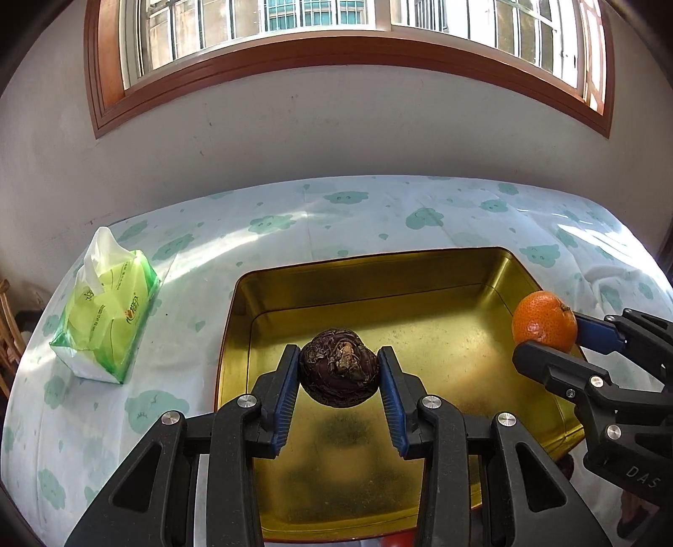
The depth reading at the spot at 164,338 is 0.200 m.
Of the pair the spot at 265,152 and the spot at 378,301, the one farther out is the spot at 265,152.
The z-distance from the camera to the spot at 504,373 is 0.166 m.
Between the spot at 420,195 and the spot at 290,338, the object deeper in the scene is the spot at 420,195.
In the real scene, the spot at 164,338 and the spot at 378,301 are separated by 0.203 m, point to point.
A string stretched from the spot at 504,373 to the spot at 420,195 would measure 0.303 m.
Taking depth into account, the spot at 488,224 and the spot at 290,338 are 0.309 m apart.
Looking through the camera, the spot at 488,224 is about 0.320 m away.
